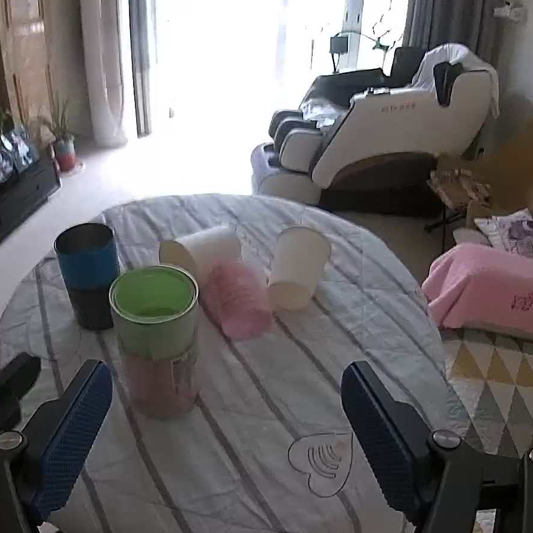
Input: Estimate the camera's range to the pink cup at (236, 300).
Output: ~37.5 centimetres.
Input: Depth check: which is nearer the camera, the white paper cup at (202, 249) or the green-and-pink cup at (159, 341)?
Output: The green-and-pink cup.
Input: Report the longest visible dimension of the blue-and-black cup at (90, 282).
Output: ~11.9 centimetres.
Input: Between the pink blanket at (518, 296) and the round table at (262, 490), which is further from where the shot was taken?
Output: The pink blanket.
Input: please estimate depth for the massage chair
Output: ~158.1 centimetres.
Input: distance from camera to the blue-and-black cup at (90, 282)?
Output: ~35.6 centimetres.
